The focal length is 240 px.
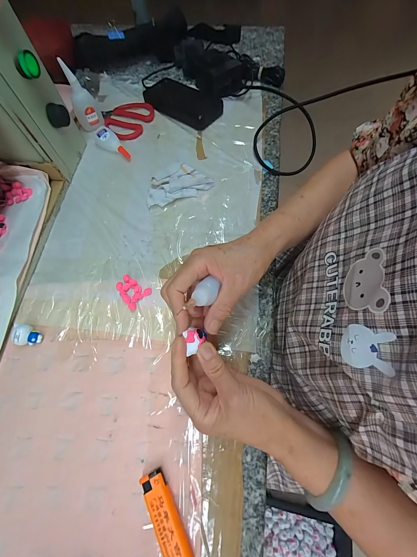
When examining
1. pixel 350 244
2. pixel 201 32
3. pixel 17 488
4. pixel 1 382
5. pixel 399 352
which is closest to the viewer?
pixel 399 352

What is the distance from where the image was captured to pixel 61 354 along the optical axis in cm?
30.4

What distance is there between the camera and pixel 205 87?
0.496 m

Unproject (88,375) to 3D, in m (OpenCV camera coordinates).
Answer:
(-0.145, 0.117, 0.294)

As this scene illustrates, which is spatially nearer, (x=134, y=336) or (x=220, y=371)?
(x=220, y=371)

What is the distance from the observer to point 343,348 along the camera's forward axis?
19.3cm

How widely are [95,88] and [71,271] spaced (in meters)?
0.471

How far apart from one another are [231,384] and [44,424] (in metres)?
0.228

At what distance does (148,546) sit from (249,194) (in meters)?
0.443

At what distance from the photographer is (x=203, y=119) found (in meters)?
0.451

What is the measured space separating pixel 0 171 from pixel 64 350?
12.00 inches

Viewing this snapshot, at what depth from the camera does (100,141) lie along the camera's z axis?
0.452 m

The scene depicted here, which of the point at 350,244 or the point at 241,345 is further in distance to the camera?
the point at 241,345

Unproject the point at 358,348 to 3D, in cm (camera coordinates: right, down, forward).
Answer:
(11.4, 5.3, 18.4)

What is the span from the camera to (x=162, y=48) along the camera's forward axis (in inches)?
24.01

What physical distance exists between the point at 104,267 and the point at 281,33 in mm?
768

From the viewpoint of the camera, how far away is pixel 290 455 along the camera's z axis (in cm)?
21.3

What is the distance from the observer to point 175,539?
0.220 m

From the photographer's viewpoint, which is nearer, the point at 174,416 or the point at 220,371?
the point at 220,371

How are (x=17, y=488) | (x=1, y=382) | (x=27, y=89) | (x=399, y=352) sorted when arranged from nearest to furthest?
(x=399, y=352) < (x=17, y=488) < (x=1, y=382) < (x=27, y=89)

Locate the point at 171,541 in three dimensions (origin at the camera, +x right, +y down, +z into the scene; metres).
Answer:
(-0.034, 0.239, 0.219)

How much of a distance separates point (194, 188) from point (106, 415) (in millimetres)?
339

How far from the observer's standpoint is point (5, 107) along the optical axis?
30.8cm
